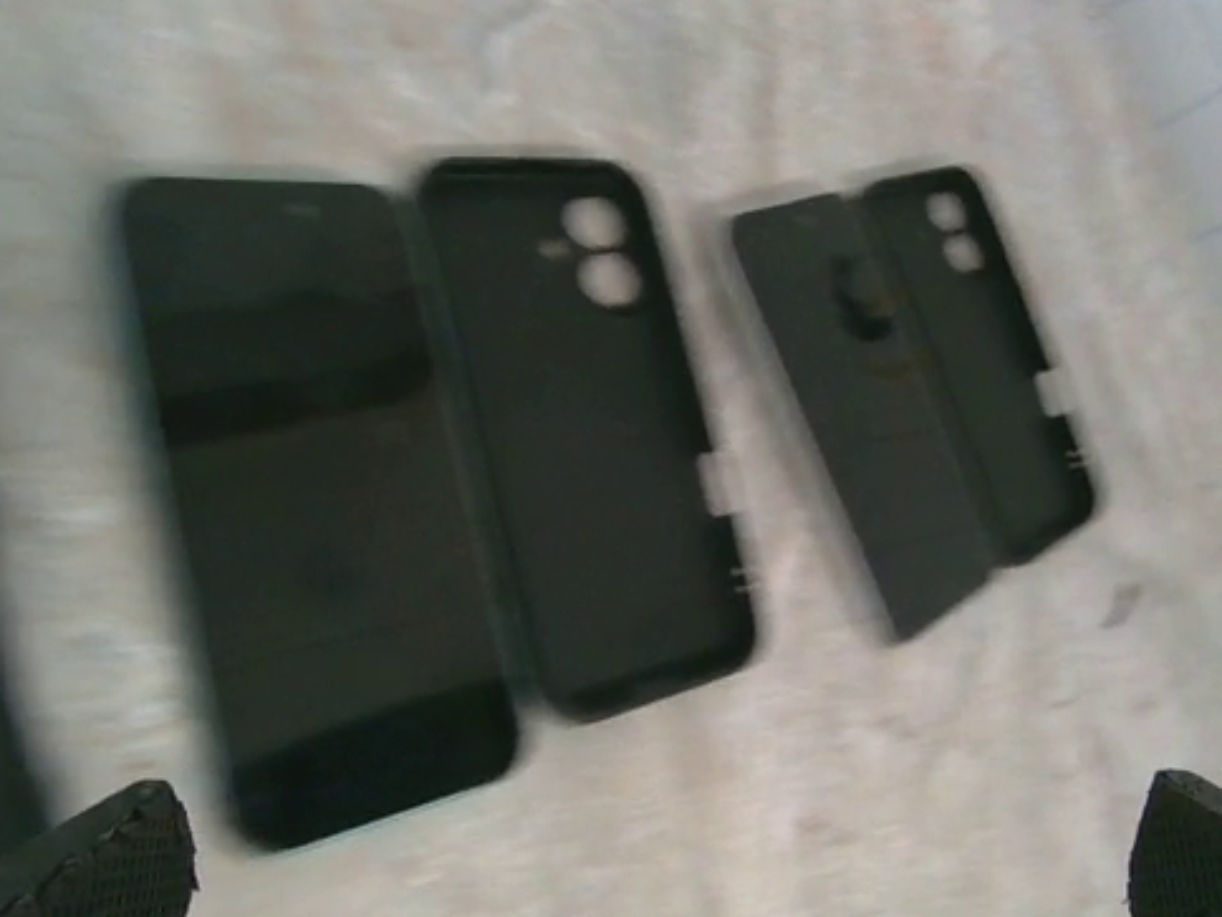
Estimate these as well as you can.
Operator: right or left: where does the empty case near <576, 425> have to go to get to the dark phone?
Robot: left
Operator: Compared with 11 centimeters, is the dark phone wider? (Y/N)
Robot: N
